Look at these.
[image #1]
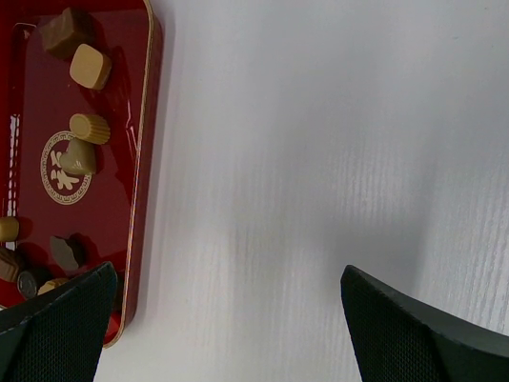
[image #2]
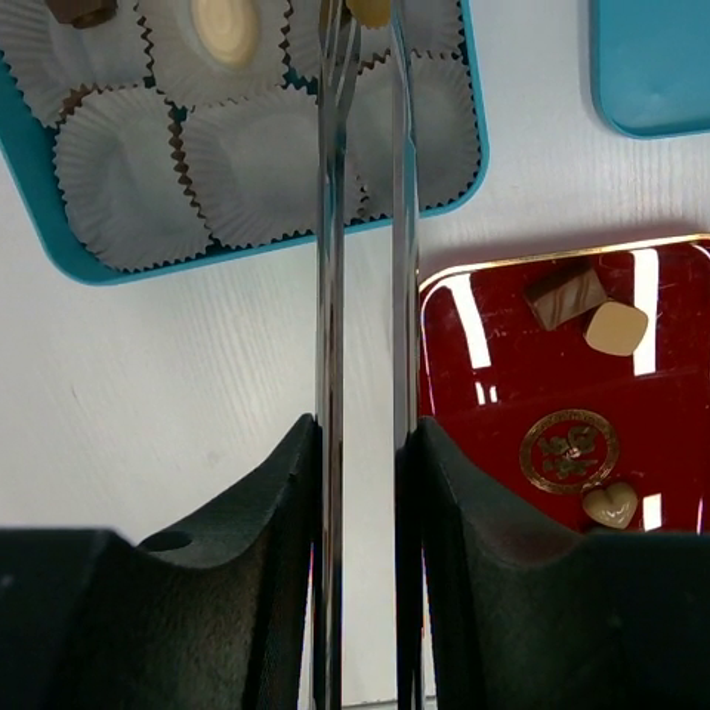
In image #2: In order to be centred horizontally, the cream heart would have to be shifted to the left.
